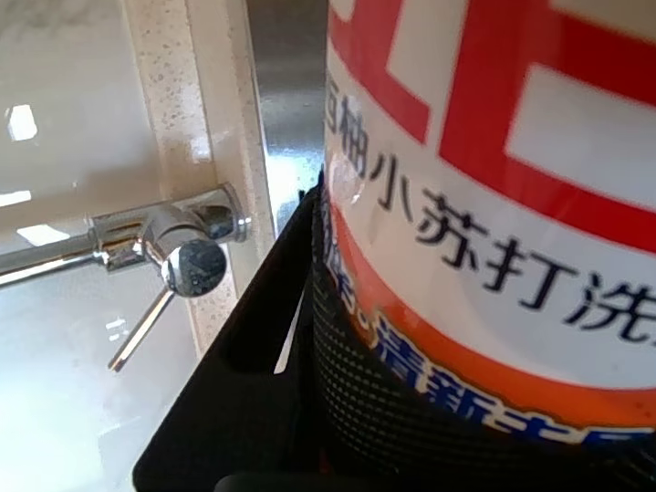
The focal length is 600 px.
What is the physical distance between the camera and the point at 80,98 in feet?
1.585

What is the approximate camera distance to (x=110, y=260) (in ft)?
1.548

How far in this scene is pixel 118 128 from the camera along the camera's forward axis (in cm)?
50.3

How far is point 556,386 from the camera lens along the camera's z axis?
0.059 m

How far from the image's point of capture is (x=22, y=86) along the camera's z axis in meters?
0.465

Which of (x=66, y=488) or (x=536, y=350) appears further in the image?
(x=66, y=488)

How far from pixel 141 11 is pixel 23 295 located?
24.8 centimetres

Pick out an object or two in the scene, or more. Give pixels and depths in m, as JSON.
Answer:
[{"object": "label", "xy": [598, 164], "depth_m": 0.045}]

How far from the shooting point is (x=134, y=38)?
1.578 feet

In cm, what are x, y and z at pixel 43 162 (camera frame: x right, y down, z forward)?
(-21.8, -6.6, 49.1)

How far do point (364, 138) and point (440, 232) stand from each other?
12 mm

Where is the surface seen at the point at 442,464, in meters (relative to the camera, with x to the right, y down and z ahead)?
(0.014, 0.026, 0.071)

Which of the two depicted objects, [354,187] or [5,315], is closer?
[354,187]

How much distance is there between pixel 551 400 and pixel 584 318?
0.012 metres

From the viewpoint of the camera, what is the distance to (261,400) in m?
0.083

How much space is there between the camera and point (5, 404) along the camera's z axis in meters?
0.551

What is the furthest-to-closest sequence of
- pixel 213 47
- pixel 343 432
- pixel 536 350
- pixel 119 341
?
1. pixel 119 341
2. pixel 213 47
3. pixel 343 432
4. pixel 536 350

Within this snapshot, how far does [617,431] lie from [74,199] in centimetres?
51.0
